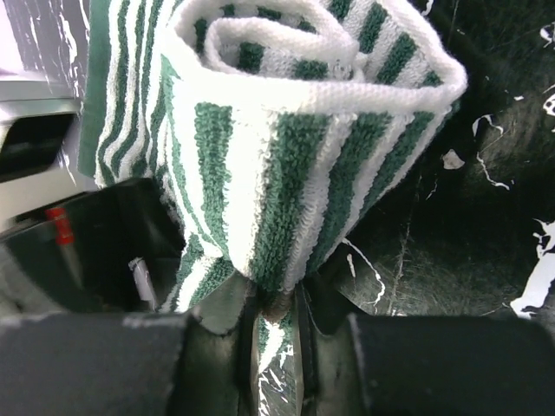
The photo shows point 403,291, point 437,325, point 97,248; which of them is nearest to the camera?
point 437,325

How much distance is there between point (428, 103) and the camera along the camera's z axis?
72mm

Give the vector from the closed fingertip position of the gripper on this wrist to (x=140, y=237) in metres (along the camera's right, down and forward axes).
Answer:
(-0.084, -0.004, 0.059)

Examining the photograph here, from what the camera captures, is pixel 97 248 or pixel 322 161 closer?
pixel 322 161

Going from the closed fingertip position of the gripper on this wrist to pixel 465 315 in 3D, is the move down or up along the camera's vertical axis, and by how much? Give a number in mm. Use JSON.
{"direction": "down", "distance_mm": 18}

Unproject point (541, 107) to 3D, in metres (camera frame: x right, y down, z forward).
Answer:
(0.068, -0.027, 0.088)

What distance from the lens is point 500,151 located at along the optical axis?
0.098 m

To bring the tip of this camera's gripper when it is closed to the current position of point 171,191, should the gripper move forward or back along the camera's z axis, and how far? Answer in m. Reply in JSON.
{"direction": "forward", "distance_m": 0.060}

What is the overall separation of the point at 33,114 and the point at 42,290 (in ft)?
0.268

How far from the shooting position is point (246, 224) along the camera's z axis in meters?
0.090

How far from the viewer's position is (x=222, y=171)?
83 millimetres

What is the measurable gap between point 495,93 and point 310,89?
0.063 meters

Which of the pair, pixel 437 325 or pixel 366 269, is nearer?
pixel 437 325

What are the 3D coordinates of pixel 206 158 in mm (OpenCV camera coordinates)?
(-18, -13, 83)

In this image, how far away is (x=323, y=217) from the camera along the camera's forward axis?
0.090m

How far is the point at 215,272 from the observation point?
13.8 centimetres

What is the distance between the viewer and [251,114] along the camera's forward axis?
0.228ft

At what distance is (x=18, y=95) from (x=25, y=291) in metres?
0.088

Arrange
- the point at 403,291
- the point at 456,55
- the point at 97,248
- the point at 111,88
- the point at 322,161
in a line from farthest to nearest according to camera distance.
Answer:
1. the point at 111,88
2. the point at 97,248
3. the point at 403,291
4. the point at 456,55
5. the point at 322,161

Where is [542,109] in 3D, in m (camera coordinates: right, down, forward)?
(0.069, -0.027, 0.088)

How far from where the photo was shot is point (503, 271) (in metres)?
0.108

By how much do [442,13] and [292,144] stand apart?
0.221 ft

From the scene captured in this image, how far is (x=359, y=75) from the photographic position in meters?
0.093

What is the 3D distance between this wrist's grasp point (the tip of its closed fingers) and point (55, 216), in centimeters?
10.9

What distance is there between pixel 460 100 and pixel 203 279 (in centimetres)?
11.5

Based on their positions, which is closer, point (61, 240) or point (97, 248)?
point (61, 240)

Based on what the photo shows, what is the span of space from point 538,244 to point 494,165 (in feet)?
0.086
